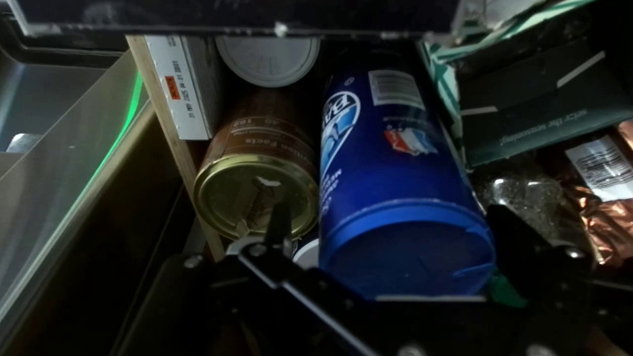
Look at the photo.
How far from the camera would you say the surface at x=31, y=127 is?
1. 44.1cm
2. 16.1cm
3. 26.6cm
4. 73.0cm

1

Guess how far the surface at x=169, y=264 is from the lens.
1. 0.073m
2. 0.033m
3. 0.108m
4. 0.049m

3

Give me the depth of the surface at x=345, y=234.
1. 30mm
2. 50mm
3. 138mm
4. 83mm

3

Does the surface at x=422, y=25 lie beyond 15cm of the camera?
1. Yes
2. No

2

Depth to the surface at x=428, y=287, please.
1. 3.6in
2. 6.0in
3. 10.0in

2

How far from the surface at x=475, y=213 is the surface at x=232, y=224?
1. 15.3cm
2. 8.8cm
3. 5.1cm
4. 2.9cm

1

